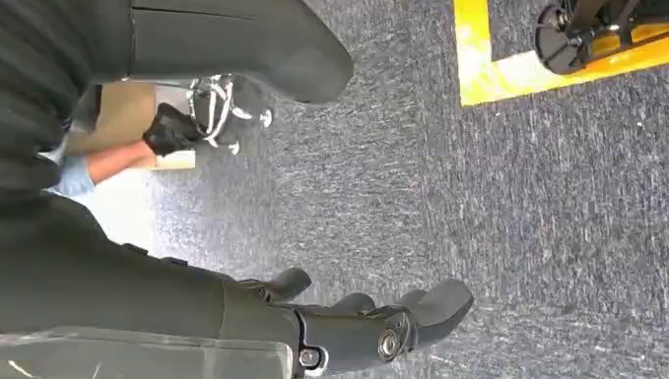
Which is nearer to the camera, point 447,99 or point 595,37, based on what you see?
point 595,37

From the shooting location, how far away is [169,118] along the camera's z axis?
1.245 m

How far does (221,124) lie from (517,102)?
31.16 inches

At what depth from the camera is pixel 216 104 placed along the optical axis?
47.86 inches

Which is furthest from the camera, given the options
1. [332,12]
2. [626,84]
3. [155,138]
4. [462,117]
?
[155,138]

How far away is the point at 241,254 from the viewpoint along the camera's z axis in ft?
4.133

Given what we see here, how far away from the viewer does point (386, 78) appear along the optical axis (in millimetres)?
802

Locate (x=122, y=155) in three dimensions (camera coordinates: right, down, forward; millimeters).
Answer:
(-629, -103, 1296)

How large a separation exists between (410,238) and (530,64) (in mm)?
357

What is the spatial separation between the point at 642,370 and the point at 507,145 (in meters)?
0.340

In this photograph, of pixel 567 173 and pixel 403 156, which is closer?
pixel 567 173

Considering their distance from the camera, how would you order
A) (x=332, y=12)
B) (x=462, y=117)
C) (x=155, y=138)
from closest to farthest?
(x=462, y=117), (x=332, y=12), (x=155, y=138)

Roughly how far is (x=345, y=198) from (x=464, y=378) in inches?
16.23

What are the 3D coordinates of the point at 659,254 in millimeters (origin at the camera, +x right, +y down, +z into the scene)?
(390, 78, 489)

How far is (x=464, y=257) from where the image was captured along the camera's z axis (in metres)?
0.697

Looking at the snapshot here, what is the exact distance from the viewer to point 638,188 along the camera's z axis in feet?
1.651

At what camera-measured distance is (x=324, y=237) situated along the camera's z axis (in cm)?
96.6

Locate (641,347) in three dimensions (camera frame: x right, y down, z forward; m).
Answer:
(0.381, 0.195, 0.505)

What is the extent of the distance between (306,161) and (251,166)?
9.77 inches

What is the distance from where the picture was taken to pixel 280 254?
1109 millimetres

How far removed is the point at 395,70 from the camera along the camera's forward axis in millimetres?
785

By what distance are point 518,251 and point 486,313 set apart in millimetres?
119

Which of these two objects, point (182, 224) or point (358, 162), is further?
point (182, 224)
